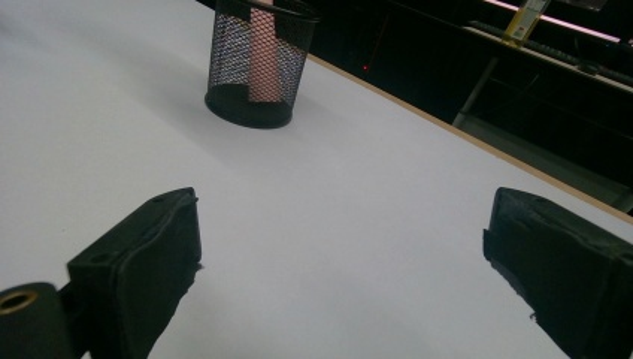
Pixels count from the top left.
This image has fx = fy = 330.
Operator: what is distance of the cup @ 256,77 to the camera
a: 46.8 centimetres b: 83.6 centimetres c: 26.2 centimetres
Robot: c
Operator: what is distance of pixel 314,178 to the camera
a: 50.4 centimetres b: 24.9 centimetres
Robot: b
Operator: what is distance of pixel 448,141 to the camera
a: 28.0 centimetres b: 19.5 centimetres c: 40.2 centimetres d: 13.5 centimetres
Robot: c
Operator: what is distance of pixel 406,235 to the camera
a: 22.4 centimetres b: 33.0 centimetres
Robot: a
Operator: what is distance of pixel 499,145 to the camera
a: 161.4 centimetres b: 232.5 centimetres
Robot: a
